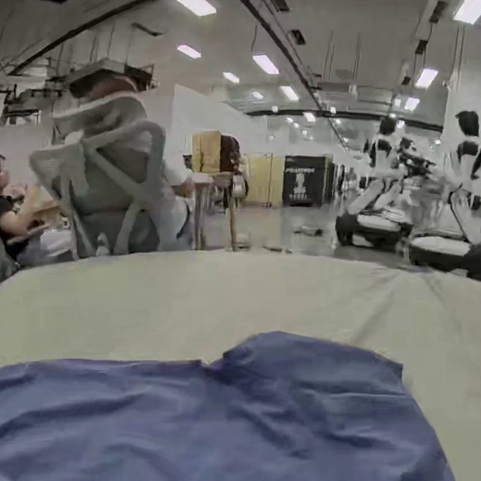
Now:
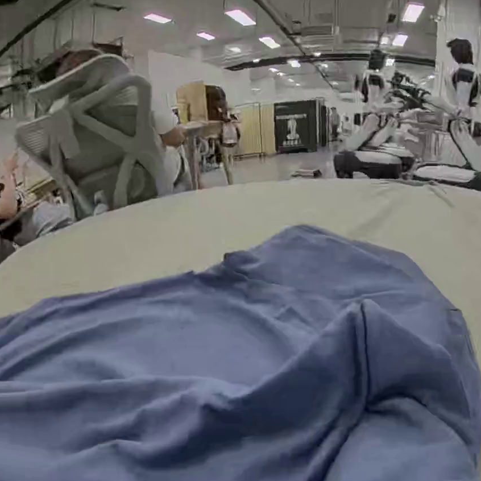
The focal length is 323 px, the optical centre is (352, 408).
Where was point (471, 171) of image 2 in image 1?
[466, 244]
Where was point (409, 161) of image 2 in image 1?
[408, 227]
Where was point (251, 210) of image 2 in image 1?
[246, 293]
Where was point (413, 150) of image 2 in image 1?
[412, 216]
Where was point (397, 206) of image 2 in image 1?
[393, 305]
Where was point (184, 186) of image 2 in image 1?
[187, 240]
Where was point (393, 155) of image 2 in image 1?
[393, 221]
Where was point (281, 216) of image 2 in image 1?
[275, 308]
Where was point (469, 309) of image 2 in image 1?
[452, 460]
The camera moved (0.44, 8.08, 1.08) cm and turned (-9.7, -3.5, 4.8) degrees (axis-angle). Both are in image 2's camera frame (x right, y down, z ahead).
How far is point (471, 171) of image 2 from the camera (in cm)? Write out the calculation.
Same point in image 1: (466, 244)
Lens distortion: too large to triangulate
Depth by eye ≈ 203.1 cm
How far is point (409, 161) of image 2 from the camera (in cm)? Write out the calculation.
Same point in image 1: (408, 227)
Lens distortion: too large to triangulate
Depth by eye ≈ 287.9 cm
